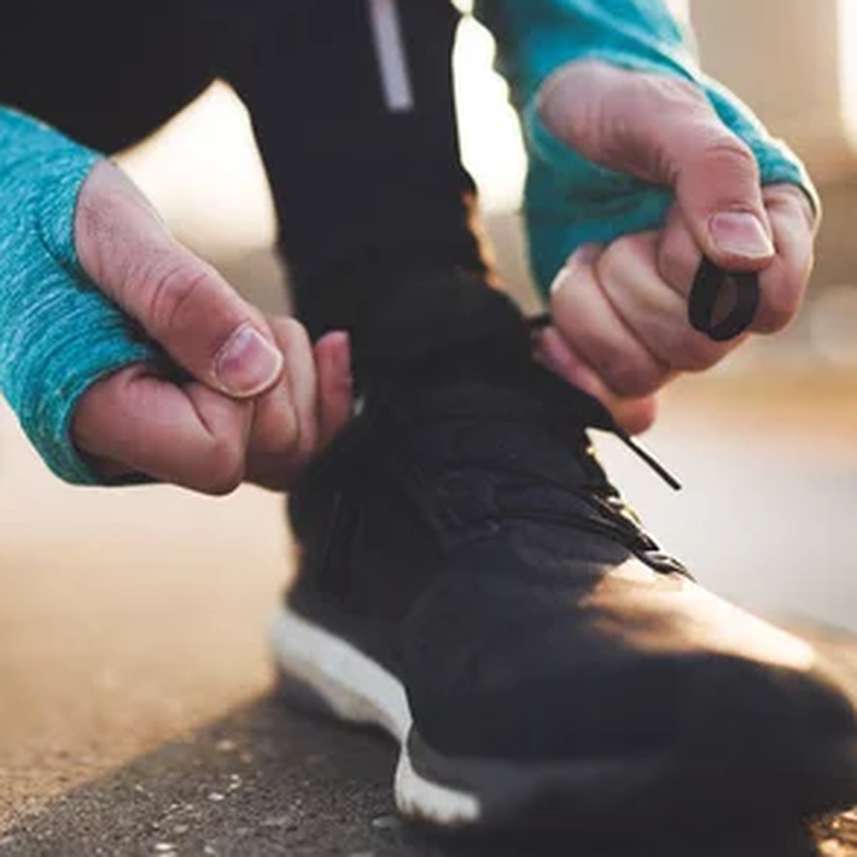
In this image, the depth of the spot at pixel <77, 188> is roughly 54 centimeters.
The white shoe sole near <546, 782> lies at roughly 46 centimeters from the camera.
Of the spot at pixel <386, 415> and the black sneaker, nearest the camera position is the black sneaker.
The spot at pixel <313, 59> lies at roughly 66 centimeters from the camera.
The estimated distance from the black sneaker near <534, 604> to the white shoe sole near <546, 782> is 7 centimeters.
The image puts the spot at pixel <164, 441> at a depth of 51 centimeters.
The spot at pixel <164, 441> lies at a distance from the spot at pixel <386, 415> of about 14 centimeters.
